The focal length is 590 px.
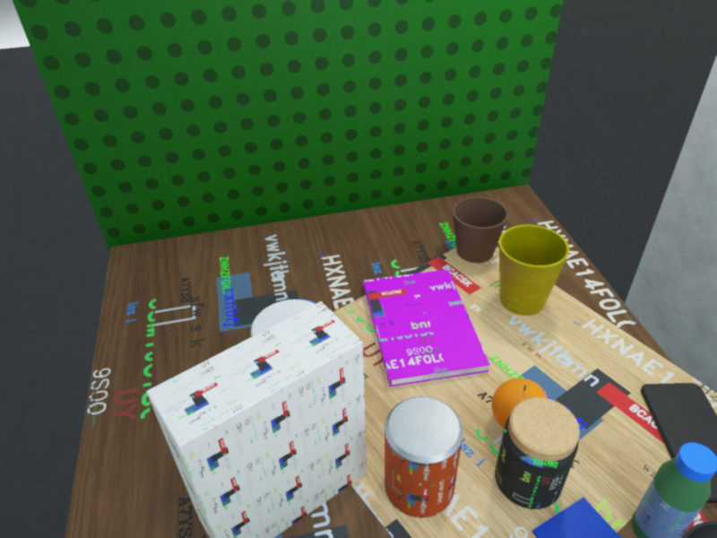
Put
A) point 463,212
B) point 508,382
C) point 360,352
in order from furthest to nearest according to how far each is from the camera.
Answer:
point 463,212 > point 508,382 > point 360,352

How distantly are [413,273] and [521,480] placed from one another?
36.2 cm

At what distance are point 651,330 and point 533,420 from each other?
0.864 meters

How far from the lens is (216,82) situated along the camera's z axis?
33.26 inches

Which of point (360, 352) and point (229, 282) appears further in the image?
point (229, 282)

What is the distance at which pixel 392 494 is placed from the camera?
597 mm

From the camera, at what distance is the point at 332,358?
49.1cm

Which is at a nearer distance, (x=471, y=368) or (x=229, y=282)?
(x=471, y=368)

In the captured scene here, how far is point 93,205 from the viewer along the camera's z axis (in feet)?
3.038

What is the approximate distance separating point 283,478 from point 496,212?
0.533m

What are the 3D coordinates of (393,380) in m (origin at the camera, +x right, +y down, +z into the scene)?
(0.042, 0.137, 0.725)

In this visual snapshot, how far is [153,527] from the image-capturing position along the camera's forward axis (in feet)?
1.975

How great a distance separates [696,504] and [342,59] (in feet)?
2.285

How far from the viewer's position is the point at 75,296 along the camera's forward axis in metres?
2.270

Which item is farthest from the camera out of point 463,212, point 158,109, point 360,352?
point 463,212

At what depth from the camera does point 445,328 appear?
783 millimetres

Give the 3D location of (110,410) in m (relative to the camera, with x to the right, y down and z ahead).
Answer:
(-0.300, 0.171, 0.714)

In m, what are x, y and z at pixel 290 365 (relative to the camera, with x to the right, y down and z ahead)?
(-0.056, 0.079, 0.485)

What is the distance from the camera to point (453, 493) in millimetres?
604

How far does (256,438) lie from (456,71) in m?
0.663

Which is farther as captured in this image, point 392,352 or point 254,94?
point 254,94

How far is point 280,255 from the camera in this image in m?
0.930

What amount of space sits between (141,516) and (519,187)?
791 mm
